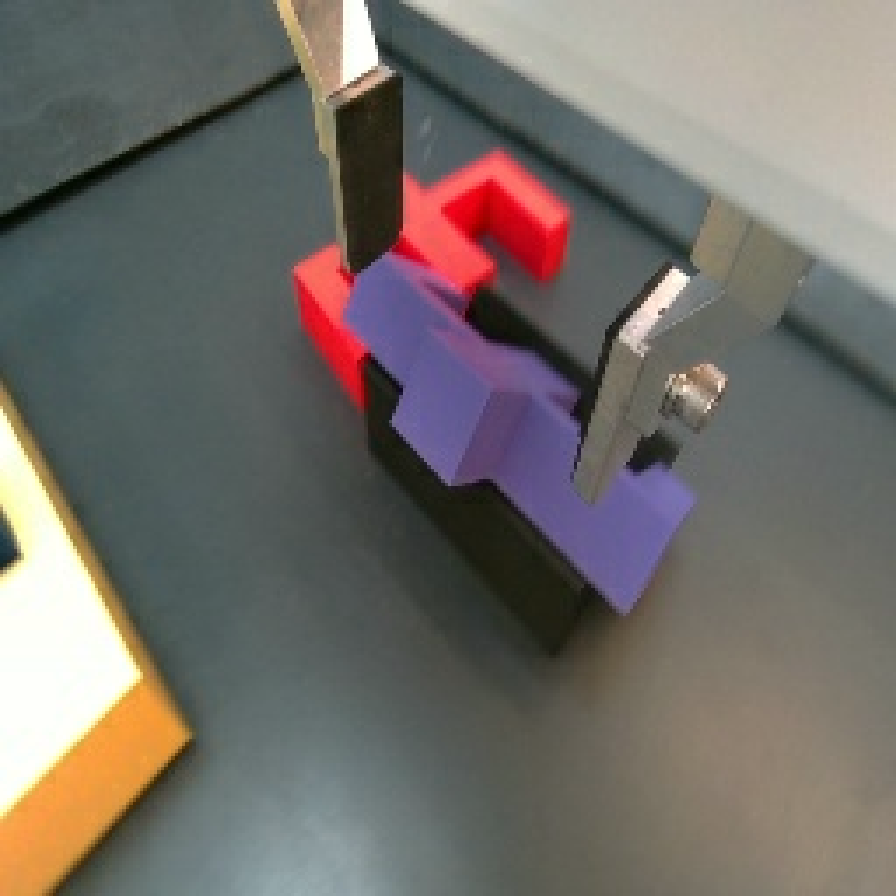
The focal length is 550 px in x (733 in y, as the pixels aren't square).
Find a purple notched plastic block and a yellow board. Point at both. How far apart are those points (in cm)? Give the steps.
Purple notched plastic block: pixel (474, 407), depth ≈ 18.4 cm
Yellow board: pixel (89, 719), depth ≈ 16.7 cm
Difference in the image plane ≈ 14.0 cm
Depth difference = 18.4 - 16.7 = 1.7 cm
Straight-line distance = sqrt(difference in the image plane^2 + depth difference^2) = sqrt(14.0^2 + 1.7^2) = 14.1 cm
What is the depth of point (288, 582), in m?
0.250
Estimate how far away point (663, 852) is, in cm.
20.4
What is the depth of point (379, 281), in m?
0.243
